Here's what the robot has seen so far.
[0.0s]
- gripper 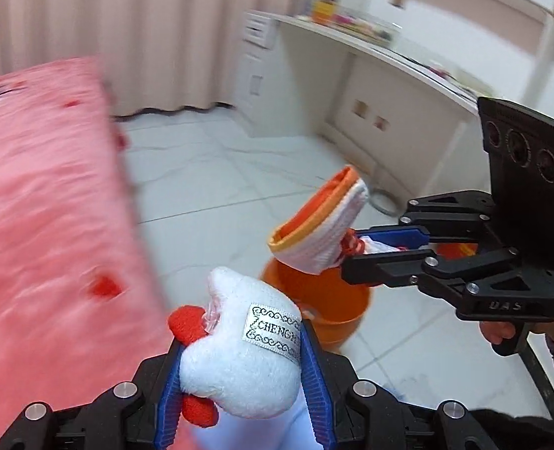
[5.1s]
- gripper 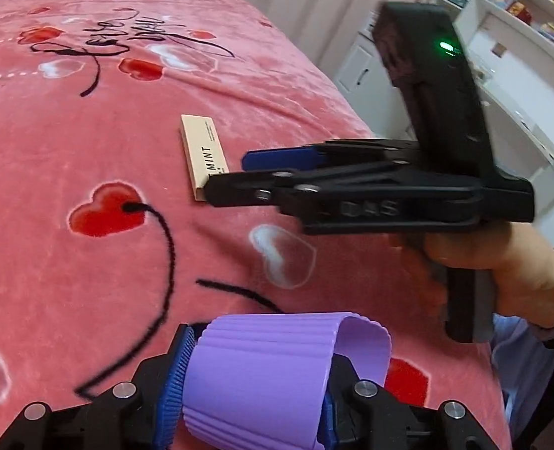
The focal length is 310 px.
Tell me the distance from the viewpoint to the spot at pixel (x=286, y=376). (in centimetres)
8.2
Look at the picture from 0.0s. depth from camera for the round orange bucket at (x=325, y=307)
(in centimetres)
75.1
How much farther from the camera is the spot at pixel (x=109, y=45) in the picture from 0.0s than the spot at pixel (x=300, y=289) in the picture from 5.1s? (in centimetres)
107.2
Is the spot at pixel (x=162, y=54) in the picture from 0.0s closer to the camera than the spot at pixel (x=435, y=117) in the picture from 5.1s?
no
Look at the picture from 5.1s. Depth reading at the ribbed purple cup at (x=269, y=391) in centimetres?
8.1
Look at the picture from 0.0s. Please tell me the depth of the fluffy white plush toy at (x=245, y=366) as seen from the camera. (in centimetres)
9.0
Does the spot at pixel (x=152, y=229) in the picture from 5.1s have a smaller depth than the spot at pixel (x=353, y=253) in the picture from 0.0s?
no
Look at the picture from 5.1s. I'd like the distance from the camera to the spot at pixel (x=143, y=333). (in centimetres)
13.4
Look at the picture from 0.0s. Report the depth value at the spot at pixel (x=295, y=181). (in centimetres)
149.6
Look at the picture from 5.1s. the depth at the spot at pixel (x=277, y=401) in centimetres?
7.8
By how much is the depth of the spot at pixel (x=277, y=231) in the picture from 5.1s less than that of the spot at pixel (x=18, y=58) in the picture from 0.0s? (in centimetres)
69.7
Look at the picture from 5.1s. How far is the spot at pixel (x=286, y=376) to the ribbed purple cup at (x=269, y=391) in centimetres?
0.7
